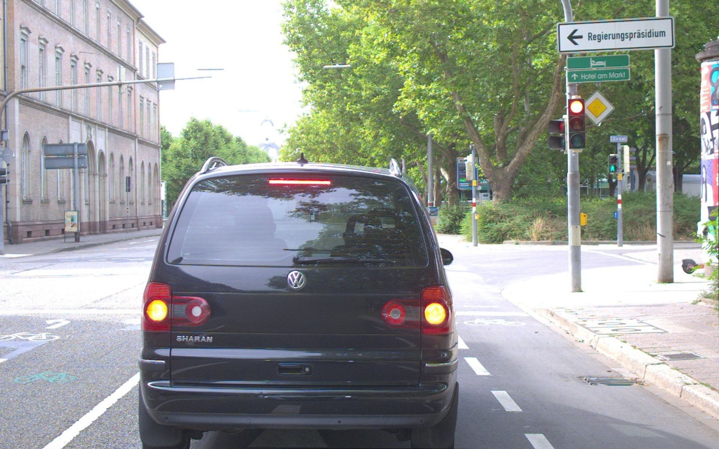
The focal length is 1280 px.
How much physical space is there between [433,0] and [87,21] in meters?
26.9

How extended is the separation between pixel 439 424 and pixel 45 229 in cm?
4892

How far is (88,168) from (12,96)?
19.2 ft

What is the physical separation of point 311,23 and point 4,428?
57055mm

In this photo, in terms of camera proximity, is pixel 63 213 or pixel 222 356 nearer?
pixel 222 356

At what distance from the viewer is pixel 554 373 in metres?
11.8

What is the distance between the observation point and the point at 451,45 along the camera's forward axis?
45.5 metres

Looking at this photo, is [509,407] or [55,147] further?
[55,147]

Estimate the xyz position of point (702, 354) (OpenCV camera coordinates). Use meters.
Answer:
(3.28, 1.27, 12.19)

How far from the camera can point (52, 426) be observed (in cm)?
861

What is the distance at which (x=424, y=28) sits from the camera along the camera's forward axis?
4148 cm

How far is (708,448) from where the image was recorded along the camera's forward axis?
822 centimetres

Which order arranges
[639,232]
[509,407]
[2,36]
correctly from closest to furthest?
[509,407]
[639,232]
[2,36]

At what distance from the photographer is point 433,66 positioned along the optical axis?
44.6 m

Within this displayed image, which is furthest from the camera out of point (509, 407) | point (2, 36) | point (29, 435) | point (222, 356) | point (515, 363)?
point (2, 36)

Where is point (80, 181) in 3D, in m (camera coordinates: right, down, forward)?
(-13.08, -1.83, 60.73)

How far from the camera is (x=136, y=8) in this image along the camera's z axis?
76669 mm

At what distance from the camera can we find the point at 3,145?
138 ft

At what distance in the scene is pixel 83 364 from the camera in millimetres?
12008

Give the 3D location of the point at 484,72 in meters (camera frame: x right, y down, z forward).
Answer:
(4.31, -4.94, 43.31)

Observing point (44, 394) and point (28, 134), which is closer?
point (44, 394)

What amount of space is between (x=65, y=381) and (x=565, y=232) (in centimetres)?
3379

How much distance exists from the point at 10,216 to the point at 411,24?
18.1 meters
